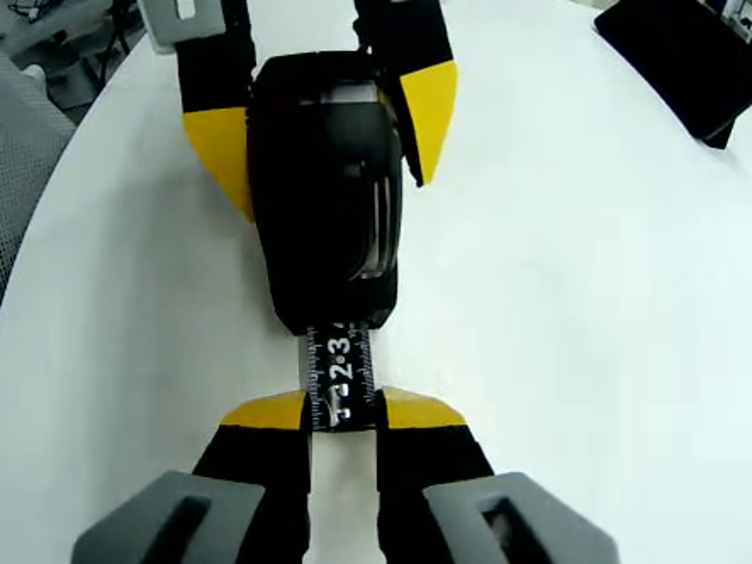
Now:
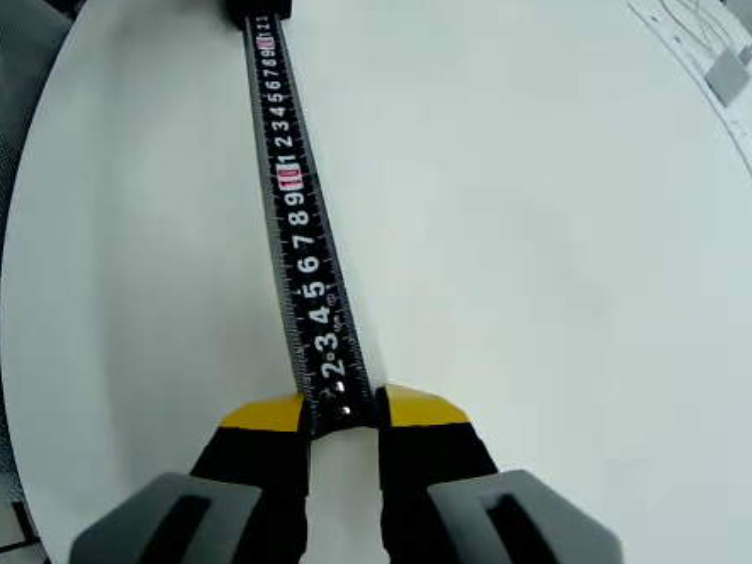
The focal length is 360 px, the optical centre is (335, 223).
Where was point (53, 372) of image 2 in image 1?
out of view
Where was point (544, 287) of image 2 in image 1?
out of view
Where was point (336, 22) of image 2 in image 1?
[446, 352]
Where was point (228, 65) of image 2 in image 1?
hidden
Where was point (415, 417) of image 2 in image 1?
on the gripper
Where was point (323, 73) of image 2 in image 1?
hidden
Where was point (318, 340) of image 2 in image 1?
moved
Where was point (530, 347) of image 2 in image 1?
out of view
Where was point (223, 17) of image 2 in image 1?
[263, 268]
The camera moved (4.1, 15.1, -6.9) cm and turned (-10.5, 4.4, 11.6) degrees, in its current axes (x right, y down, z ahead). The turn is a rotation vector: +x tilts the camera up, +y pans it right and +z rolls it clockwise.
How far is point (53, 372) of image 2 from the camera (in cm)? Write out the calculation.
Match in image 1: out of view, so can't triangulate
Depth ≈ 13.2 cm
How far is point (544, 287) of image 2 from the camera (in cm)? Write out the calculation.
Match in image 1: out of view, so can't triangulate
Depth ≈ 13.9 cm
